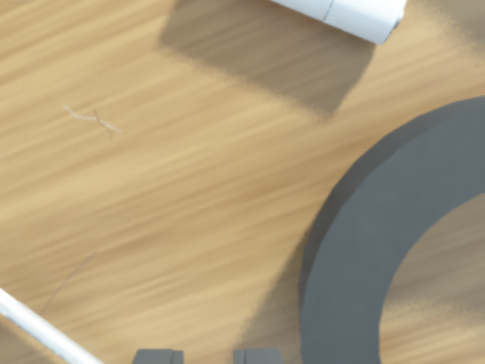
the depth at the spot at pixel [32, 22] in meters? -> 0.147 meters.
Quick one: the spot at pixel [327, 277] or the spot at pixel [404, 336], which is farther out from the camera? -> The spot at pixel [404, 336].
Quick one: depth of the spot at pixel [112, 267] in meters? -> 0.157 meters.
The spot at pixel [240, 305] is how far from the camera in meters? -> 0.156 meters.
